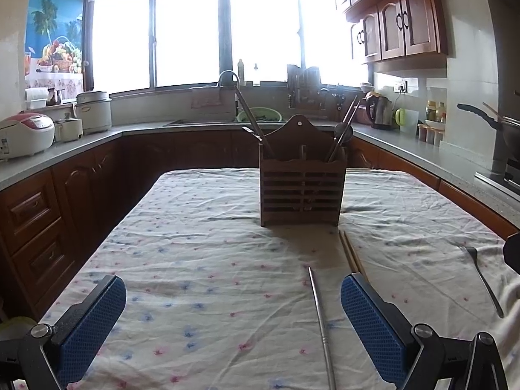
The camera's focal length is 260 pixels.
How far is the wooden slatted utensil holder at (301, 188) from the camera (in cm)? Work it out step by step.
Physical size ≈ 19.2 cm
Edge pixels: (302, 115), (303, 223)
Apparent size = √((303 − 302)² + (223 − 115)²) = 108 px
Depth = focal length × physical size / apparent size = 260 × 19.2 / 108 = 46.2 cm
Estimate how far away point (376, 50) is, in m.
1.351
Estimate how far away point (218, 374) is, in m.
0.192
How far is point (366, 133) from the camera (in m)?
1.257
